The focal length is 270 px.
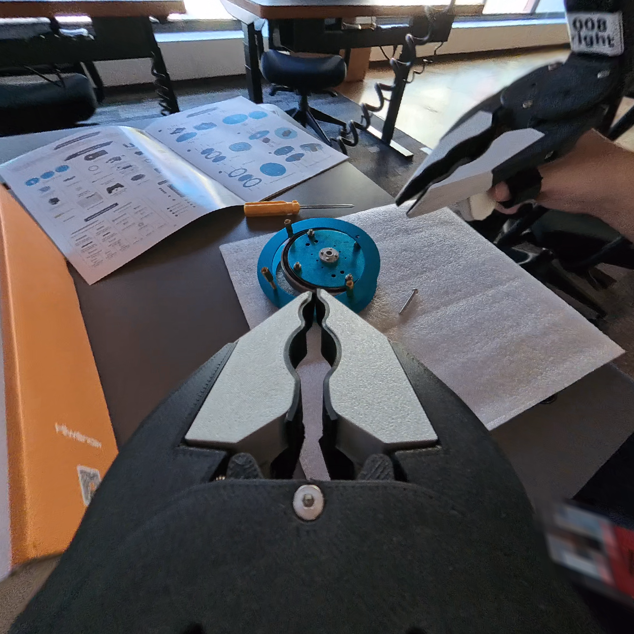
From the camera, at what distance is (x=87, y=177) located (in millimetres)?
343

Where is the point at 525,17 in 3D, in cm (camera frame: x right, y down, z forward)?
(315.8, -452.8, 402.8)

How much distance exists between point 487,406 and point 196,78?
3.60m

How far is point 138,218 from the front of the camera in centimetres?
30.8

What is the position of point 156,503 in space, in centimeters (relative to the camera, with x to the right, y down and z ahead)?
(-3.2, 3.8, 5.4)

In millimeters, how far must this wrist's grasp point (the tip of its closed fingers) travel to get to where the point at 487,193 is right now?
188

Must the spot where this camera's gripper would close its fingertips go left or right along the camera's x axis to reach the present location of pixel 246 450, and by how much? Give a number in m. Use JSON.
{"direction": "left", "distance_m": 0.017}

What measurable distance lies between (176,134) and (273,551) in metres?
0.57

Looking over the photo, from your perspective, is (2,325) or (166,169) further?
(166,169)

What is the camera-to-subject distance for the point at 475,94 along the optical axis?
9.539 feet

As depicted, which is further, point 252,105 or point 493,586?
point 252,105

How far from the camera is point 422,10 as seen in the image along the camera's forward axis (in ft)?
3.96

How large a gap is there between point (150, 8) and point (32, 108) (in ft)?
2.15

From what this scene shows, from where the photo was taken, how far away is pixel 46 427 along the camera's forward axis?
0.12m

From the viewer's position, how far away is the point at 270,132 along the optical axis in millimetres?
469

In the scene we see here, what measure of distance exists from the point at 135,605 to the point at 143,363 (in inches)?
8.48

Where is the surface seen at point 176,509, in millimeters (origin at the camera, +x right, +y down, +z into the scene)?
(-26, 36, 49)

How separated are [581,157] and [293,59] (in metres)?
2.05

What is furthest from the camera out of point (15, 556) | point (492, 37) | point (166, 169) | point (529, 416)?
point (492, 37)

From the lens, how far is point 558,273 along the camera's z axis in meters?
1.09

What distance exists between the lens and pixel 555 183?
0.782ft

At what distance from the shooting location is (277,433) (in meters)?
0.07

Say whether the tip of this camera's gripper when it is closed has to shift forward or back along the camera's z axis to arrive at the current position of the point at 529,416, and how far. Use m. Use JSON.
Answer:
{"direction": "forward", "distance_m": 0.057}

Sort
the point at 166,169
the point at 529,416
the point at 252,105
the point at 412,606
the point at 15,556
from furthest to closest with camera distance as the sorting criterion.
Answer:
the point at 252,105 > the point at 166,169 > the point at 529,416 > the point at 15,556 > the point at 412,606

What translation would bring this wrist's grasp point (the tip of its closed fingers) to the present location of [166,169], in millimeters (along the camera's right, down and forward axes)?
(-205, -187, 210)

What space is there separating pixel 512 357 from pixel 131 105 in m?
3.15
